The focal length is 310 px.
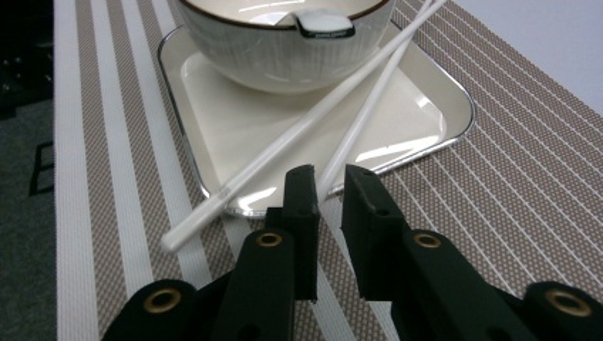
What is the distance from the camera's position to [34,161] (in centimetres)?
97.9

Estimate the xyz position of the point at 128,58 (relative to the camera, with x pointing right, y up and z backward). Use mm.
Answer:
(-118, 77, -210)

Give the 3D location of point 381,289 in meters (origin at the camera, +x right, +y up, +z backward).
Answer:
(0.020, -0.030, -0.079)

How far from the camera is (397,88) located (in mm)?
195

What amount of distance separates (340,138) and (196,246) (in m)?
0.093

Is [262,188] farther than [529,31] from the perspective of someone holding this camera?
No

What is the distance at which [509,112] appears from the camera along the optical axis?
0.189 metres

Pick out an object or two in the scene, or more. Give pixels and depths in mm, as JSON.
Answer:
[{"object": "spoon", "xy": [323, 23], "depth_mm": 96}]

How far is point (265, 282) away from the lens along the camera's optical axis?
0.057 m

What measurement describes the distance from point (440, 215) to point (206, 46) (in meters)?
0.137

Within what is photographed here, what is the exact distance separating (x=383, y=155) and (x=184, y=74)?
13.6 centimetres

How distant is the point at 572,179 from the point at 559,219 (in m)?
0.029

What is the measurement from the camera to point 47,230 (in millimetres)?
851

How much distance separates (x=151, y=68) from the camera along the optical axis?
0.204 m

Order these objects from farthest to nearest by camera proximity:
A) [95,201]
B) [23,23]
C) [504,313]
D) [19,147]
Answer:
[23,23]
[19,147]
[95,201]
[504,313]

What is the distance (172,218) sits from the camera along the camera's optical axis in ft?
0.480

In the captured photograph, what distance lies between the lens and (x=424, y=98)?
19.0cm

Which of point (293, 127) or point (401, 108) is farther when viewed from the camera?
point (401, 108)
